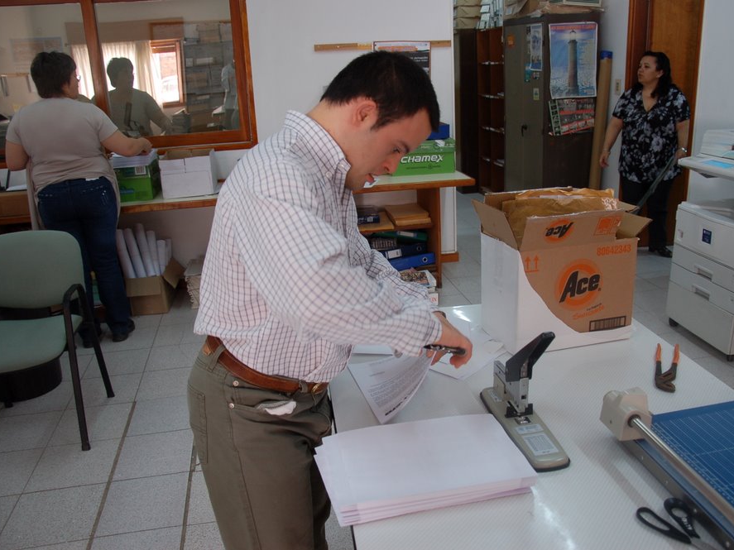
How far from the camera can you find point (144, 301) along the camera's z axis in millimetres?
4081

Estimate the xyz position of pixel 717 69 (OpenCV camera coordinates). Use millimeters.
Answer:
(2421, -1416, 4075)

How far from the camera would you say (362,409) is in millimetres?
1362

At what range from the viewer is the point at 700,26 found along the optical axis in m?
4.18

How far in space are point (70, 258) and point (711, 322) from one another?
10.6ft

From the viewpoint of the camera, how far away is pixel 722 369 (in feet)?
9.73

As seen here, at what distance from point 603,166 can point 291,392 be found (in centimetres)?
458

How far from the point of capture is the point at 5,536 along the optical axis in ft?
7.00

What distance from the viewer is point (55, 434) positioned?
2736mm

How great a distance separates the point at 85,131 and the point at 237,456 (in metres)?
2.64

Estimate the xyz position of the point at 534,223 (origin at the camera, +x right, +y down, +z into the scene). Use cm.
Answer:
(39, -12, 140)

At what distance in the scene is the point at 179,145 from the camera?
167 inches

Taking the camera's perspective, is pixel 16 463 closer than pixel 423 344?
No

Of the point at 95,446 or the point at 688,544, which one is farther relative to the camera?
the point at 95,446

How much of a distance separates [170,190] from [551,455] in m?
3.25

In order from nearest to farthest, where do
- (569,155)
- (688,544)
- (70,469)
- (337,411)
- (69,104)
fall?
(688,544) → (337,411) → (70,469) → (69,104) → (569,155)

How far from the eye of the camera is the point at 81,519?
2192 mm

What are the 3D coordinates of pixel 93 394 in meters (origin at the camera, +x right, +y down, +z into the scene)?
(-1.38, 0.61, 3.07)

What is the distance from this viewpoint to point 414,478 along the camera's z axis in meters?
1.06

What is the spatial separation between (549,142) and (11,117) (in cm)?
427

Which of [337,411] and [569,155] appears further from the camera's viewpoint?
[569,155]

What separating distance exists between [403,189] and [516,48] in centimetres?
258

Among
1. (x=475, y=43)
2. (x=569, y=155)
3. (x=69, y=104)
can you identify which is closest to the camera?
(x=69, y=104)
